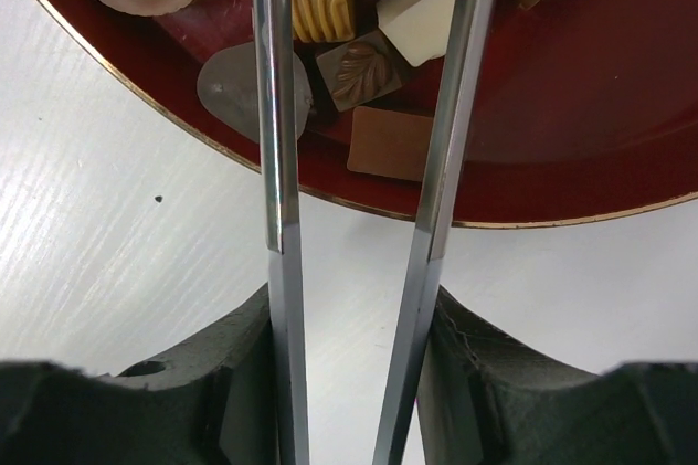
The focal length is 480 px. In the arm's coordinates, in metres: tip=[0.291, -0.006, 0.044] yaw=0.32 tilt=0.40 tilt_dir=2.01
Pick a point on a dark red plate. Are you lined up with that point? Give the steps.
Dark red plate: pixel (653, 83)
Going straight down, the gripper lands at: (357, 221)
Offset right in the picture: about 0.092 m
Offset up in the picture: about 0.054 m
Picture right, in the arm's axes = (cos(yaw), sin(yaw)) = (cos(0.32), sin(0.32)) = (0.949, 0.315)
Picture up, in the arm's axes = (-sin(yaw), cos(yaw)) = (-0.315, 0.949)
Move = offset right * picture right + offset up * picture up = 0.092 * (0.949, 0.315) + 0.054 * (-0.315, 0.949) = (0.070, 0.080) m
New position = tip + move = (0.291, -0.006) + (0.070, 0.080) = (0.361, 0.074) m
Distance to move = sqrt(0.070^2 + 0.080^2) = 0.106 m
Lined up (within 0.02 m)? 0.106 >= 0.02, so no
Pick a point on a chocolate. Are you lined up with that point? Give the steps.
Chocolate: pixel (363, 67)
Going straight down, the gripper lands at: (357, 221)
Offset right in the picture: about 0.003 m
Offset up in the picture: about 0.060 m
Picture right, in the arm's axes = (cos(yaw), sin(yaw)) = (cos(0.32), sin(0.32)) = (0.949, 0.315)
Picture up, in the arm's axes = (-sin(yaw), cos(yaw)) = (-0.315, 0.949)
Move = offset right * picture right + offset up * picture up = 0.003 * (0.949, 0.315) + 0.060 * (-0.315, 0.949) = (-0.016, 0.058) m
New position = tip + move = (0.291, -0.006) + (-0.016, 0.058) = (0.275, 0.052) m
Distance to move = sqrt((-0.016)^2 + 0.058^2) = 0.060 m
Lined up (within 0.02 m)? 0.060 >= 0.02, so no
